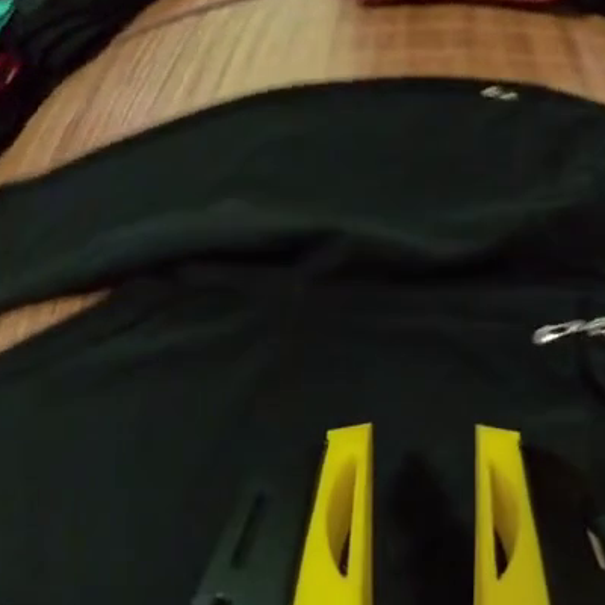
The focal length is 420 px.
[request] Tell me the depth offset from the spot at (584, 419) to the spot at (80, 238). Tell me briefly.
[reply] The spot at (80, 238) is farther from the camera than the spot at (584, 419) by 10.9 inches.
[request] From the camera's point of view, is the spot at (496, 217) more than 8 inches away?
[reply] yep
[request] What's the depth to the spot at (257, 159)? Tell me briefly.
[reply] In this image, the depth of the spot at (257, 159) is roughly 19.1 inches.
